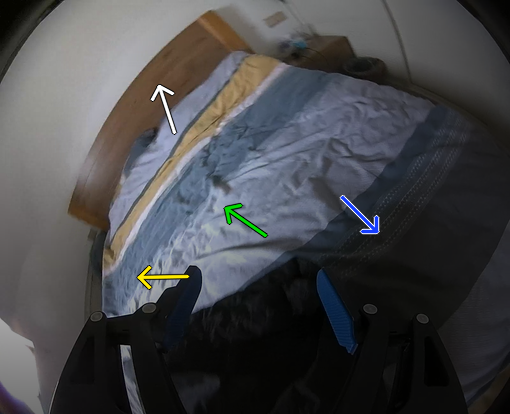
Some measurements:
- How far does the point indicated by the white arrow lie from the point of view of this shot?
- ~90 cm.
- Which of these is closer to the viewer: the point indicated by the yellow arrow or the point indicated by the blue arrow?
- The point indicated by the blue arrow.
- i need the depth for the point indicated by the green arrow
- ~50 cm.
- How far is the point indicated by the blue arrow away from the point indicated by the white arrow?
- ~132 cm.
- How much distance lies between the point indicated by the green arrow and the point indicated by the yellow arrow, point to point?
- ~54 cm.
